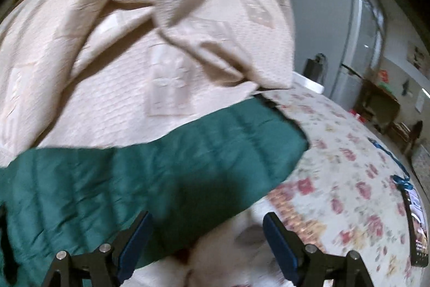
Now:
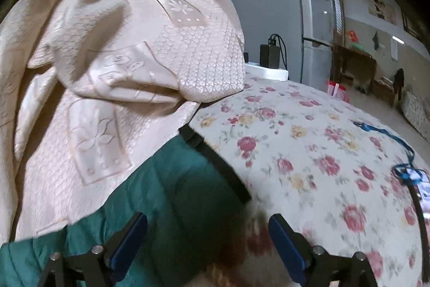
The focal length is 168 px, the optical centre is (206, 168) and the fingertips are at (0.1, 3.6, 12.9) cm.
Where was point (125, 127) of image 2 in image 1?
[195, 82]
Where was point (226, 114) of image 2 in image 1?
[278, 101]
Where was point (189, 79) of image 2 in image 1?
[257, 64]
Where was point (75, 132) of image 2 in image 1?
[154, 68]
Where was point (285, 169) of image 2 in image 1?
[320, 147]
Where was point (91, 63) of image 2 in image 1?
[181, 20]
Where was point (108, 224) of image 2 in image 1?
[166, 153]
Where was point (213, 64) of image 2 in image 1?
[274, 60]
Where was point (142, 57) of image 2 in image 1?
[223, 33]
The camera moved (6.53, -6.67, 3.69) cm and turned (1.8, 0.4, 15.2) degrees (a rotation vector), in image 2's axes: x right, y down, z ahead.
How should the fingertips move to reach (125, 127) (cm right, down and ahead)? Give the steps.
In image 1: (195, 82)
Lens distortion: too large to triangulate
Depth by eye ~ 22.2 cm
Right of the camera ~ -12.0 cm
Down from the camera ~ -6.0 cm
Offset = (right, down, depth) - fingertips = (-12.0, -6.0, 22.2) - (0.1, 3.6, 12.9) = (-12.1, -9.6, 9.3) cm
Between the fingers? no
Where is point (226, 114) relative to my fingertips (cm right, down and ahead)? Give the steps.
In image 1: (278, 101)
Lens distortion: too large to triangulate
Depth by eye ~ 24.7 cm
Right of the camera ~ 3.1 cm
Down from the camera ~ -8.2 cm
Offset = (right, down, depth) - fingertips = (3.1, -8.2, 24.7) - (0.1, 3.6, 12.9) = (3.0, -11.8, 11.8) cm
Between the fingers? no
